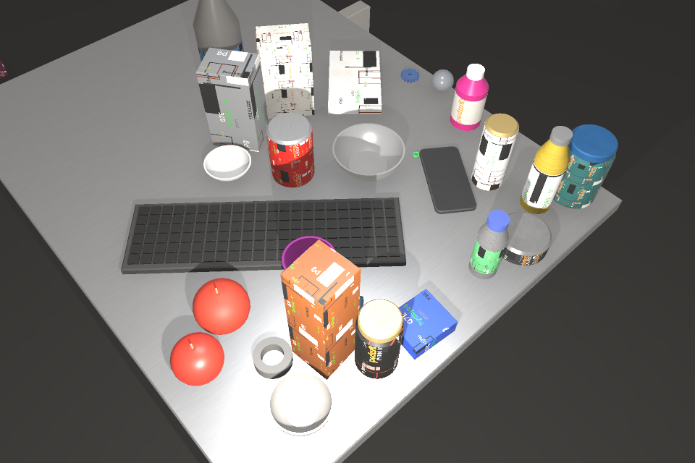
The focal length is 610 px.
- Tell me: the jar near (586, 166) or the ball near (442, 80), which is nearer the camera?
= jar
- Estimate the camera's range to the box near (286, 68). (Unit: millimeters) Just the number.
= 1050
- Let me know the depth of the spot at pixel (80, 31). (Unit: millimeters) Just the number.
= 2766
